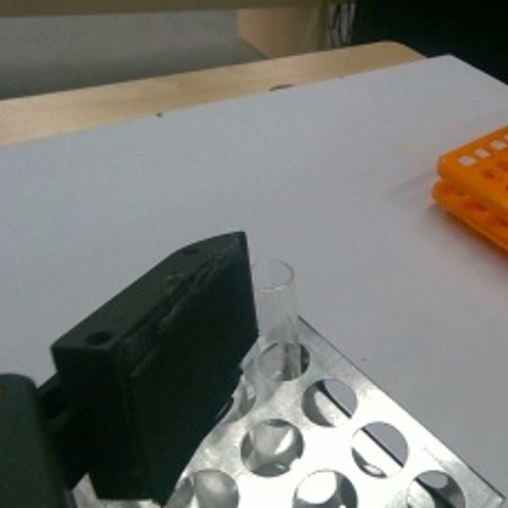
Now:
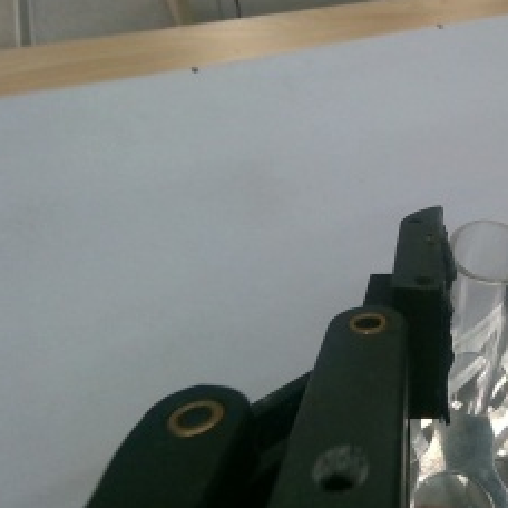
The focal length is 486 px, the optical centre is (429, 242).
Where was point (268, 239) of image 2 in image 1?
out of view
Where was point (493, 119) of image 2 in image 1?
[200, 211]
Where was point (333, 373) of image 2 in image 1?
on the gripper
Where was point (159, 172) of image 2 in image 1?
out of view
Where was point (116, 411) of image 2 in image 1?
out of view
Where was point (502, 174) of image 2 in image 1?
hidden
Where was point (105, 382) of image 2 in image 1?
out of view
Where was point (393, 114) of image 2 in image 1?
[77, 220]
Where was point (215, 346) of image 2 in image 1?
out of view
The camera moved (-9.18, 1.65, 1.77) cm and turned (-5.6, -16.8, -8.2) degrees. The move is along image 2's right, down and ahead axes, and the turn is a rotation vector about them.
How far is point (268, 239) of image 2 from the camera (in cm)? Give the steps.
In image 1: out of view, so can't triangulate
Depth ≈ 24.1 cm
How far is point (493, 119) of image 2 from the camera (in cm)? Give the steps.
In image 1: (200, 211)
Lens distortion: small
Corrected for the turn = (200, 211) rotated by (5.6, 16.8, 8.2) degrees = (364, 147)
Disparity in x = 364 − 493 = -129 px
Pixels from centre = 364 − 429 = -65 px
Depth = (focal length × move right − pixels from centre × move ahead) / disparity = (486 × (-9.18) − (-65) × 1.77) / (-129) = (-4461.48 − (-115.05)) / (-129) = -4346.43 / (-129) = 33.7 cm
